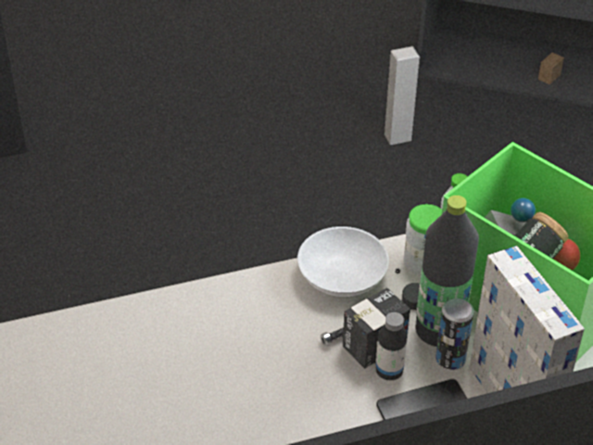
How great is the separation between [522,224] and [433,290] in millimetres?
245

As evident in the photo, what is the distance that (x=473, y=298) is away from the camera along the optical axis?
221.8cm

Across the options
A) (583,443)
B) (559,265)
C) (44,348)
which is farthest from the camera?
(44,348)

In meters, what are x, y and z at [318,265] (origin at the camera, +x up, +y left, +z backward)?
(-0.081, -0.041, -2.299)

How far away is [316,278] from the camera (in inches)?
89.54

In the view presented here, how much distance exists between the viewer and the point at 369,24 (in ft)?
13.430

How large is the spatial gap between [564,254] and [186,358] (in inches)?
27.15

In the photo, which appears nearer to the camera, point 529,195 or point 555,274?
point 555,274

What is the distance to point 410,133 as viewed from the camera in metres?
3.640

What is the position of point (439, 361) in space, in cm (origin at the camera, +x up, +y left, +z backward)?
(-24.0, -24.8, -212.6)

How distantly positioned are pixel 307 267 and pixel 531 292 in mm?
521

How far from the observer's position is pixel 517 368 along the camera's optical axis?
6.429 feet

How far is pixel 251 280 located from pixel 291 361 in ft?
0.677

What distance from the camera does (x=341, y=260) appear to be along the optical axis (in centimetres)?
231.3

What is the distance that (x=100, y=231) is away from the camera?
3376 mm

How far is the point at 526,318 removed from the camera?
74.01 inches

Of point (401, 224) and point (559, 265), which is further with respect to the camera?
point (401, 224)
